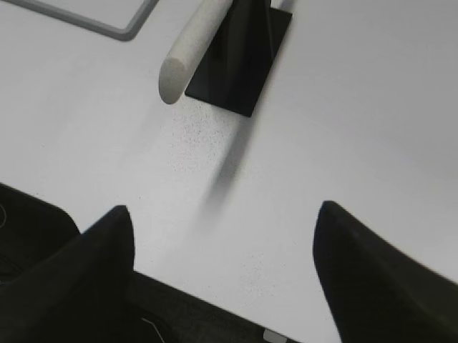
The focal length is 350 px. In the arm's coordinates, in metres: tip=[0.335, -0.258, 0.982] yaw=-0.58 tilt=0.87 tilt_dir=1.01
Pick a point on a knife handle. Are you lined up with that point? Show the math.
Knife handle: at (189, 48)
Going straight down, the gripper lands at: (230, 288)
Offset right in the image ≈ -0.022 m
Offset up in the image ≈ 0.134 m
Image right, in the arm's axes = (cos(yaw), sin(yaw)) = (cos(-0.58), sin(-0.58)) = (0.836, -0.548)
Image up, in the arm's axes = (-sin(yaw), cos(yaw)) = (0.548, 0.836)
Move = offset right · image right + offset up · image up = -0.022 · (0.836, -0.548) + 0.134 · (0.548, 0.836) = (0.055, 0.124) m
New position = tip + move = (0.335, -0.258) + (0.055, 0.124) = (0.390, -0.134) m
Distance to move = √(0.055² + 0.124²) = 0.136 m
Lined up (within 0.02 m)? 0.136 ≥ 0.02, so no
